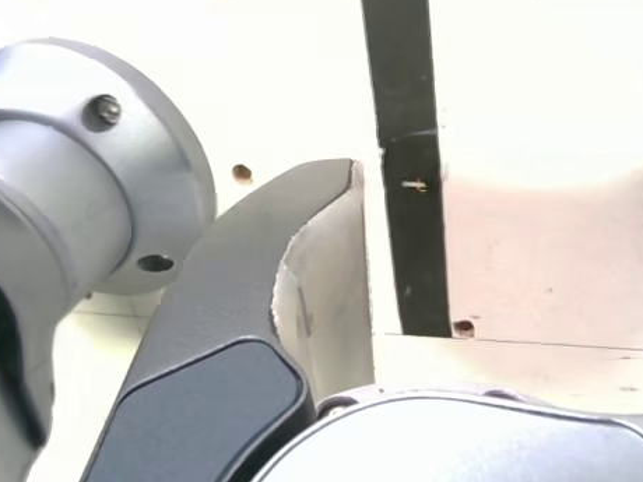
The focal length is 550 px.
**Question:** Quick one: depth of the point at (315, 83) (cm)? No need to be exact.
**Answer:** 17 cm.

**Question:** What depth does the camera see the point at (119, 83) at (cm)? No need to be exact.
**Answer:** 18 cm.

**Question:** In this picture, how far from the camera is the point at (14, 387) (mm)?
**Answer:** 158 mm.

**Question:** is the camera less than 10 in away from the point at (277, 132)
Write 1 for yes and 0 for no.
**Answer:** 1

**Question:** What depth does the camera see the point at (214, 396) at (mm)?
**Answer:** 69 mm.

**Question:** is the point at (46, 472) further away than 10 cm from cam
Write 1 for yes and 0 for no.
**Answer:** 1

